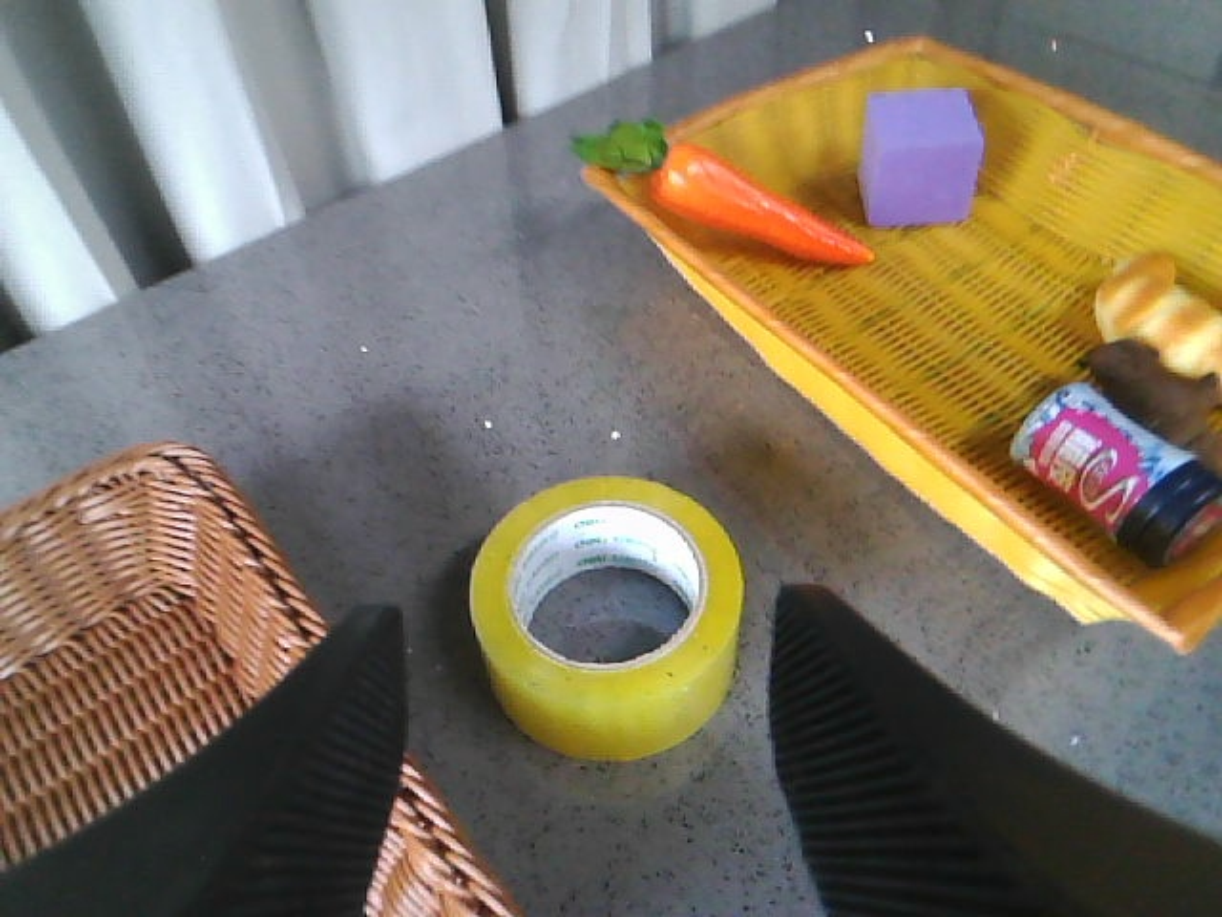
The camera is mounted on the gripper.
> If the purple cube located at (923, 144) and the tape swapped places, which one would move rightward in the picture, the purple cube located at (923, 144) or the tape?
The tape.
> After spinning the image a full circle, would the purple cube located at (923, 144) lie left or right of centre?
Right.
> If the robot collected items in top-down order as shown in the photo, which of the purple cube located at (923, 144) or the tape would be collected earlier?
The purple cube.
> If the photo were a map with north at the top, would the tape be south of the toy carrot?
Yes.
